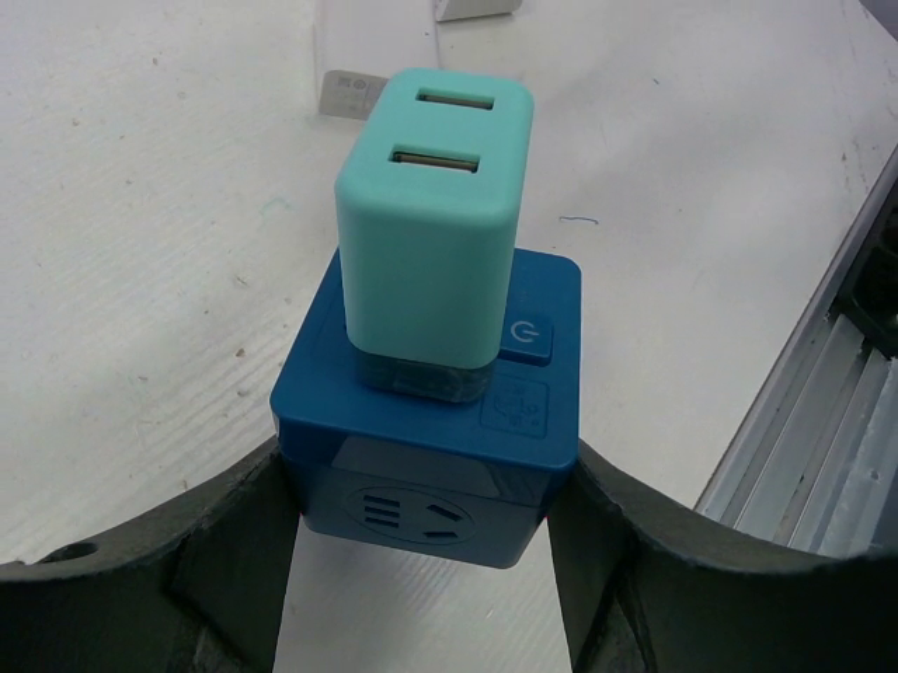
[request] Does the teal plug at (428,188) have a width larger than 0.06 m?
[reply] Nope
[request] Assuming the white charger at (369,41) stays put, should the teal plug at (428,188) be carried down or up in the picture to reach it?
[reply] up
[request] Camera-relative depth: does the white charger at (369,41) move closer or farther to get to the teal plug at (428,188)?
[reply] closer
